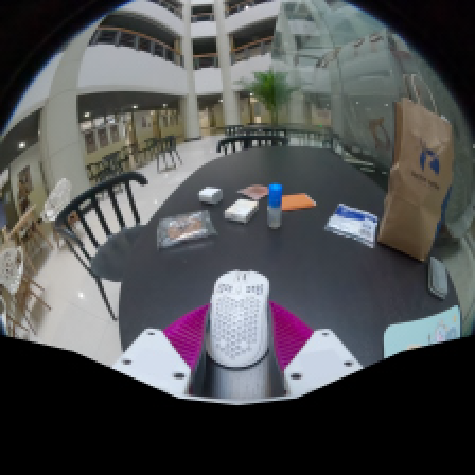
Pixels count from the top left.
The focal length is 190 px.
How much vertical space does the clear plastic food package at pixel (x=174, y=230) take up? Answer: About 1.5 centimetres.
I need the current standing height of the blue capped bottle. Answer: About 8.0 centimetres.
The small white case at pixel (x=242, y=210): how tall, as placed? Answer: About 1.9 centimetres.
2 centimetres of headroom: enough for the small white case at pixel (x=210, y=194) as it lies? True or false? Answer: False.
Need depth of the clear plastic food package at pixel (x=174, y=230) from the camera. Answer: About 34.5 centimetres.
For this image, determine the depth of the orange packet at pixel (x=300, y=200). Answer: About 42.6 centimetres.
